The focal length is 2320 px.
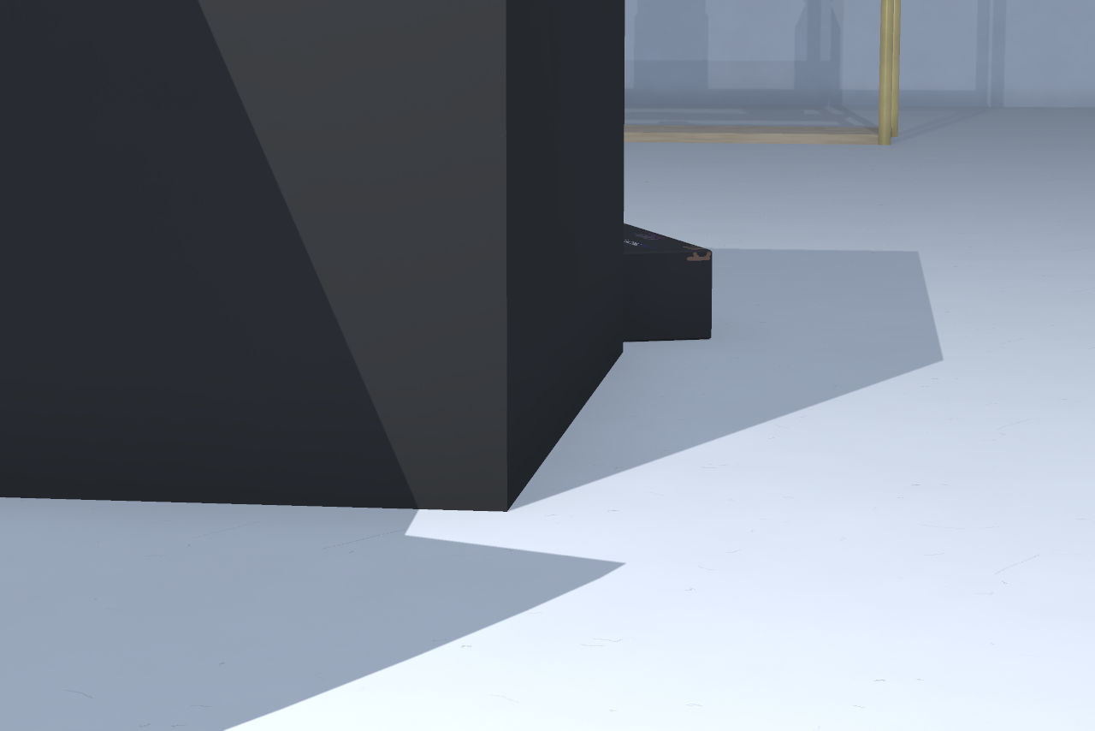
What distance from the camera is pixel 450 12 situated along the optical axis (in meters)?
0.594

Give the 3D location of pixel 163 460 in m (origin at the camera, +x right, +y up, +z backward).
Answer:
(-0.103, -0.026, -0.622)

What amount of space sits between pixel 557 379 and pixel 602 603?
20.0 cm

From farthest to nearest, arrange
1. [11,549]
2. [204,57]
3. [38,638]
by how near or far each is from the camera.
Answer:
1. [204,57]
2. [11,549]
3. [38,638]

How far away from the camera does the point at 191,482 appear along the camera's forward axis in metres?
0.621

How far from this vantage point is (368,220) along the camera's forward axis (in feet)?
1.983

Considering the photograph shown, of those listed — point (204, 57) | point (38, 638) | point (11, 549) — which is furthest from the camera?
point (204, 57)

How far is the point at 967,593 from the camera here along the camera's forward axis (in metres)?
0.524

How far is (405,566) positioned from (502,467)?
67mm

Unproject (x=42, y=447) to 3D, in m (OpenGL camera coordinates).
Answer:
(-0.136, -0.022, -0.626)

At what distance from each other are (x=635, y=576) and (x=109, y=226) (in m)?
0.177

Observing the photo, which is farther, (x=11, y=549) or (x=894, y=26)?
(x=894, y=26)

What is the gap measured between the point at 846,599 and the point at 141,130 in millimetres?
226

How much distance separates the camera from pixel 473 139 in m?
0.598

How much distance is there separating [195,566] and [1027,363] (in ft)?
1.385

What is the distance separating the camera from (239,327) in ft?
2.012

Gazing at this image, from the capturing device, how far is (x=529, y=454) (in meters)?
0.651

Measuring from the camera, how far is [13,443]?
2.055ft

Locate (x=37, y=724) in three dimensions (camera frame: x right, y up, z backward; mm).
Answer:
(-94, -66, -426)

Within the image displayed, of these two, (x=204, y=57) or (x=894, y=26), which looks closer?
(x=204, y=57)

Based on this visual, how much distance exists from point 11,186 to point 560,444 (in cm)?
18.7

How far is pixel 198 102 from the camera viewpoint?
606mm
